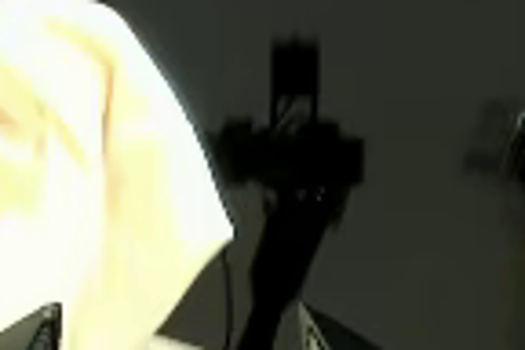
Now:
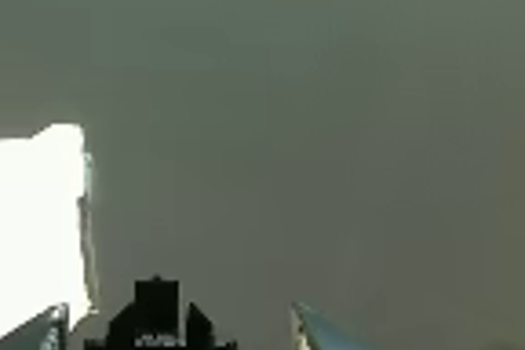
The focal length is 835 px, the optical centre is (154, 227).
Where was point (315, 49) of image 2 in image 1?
out of view
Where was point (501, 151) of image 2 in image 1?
out of view
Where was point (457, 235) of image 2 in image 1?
out of view
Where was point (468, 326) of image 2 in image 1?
out of view
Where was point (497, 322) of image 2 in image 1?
out of view
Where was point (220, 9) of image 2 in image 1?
out of view
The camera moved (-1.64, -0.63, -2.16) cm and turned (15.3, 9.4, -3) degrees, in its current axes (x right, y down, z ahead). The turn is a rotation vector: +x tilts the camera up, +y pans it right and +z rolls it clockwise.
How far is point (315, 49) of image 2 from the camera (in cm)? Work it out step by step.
In image 1: out of view, so can't triangulate
Depth ≈ 44.2 cm
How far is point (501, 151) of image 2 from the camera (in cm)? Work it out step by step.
In image 1: out of view, so can't triangulate
Depth ≈ 43.9 cm
